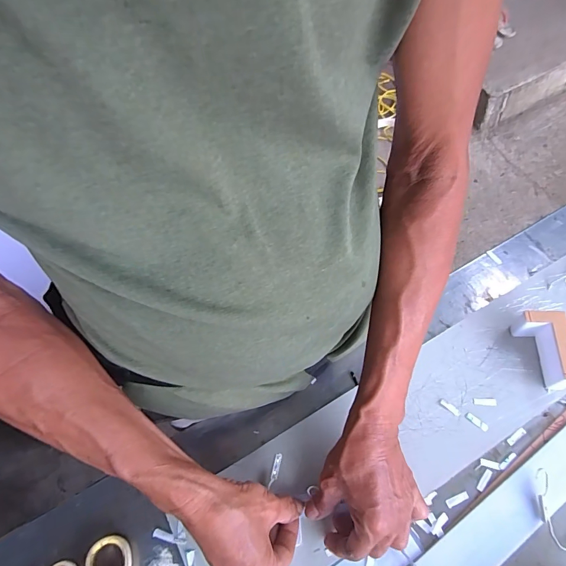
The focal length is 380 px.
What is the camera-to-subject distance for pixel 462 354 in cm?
43.8

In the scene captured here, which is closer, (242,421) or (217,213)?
(217,213)

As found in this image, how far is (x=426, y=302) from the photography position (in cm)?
32.1

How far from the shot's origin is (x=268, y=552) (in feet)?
0.989

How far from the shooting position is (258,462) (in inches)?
16.08

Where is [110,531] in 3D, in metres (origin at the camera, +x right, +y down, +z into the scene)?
(-0.180, 0.264, 0.392)

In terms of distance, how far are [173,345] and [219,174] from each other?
0.127 meters

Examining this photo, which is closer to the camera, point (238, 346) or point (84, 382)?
point (238, 346)

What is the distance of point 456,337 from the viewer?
0.450 meters

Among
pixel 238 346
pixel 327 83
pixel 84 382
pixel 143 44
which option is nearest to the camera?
pixel 143 44

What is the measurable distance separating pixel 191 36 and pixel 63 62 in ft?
0.162

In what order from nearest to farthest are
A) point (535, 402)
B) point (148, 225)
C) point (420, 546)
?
point (148, 225)
point (420, 546)
point (535, 402)

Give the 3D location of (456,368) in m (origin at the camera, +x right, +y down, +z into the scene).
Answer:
(0.213, 0.106, 0.431)

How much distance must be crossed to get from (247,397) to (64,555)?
0.852ft

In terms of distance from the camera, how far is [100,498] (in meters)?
0.414

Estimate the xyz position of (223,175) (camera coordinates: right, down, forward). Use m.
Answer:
(-0.033, -0.060, 0.230)

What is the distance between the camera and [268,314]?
263mm

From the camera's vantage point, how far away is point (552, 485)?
0.345 m

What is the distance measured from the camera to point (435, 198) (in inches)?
12.16

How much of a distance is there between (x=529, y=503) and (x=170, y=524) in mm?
377

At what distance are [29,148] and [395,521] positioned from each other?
1.157 ft

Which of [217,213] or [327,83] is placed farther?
[217,213]

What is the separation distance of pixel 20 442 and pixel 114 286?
128.9 centimetres
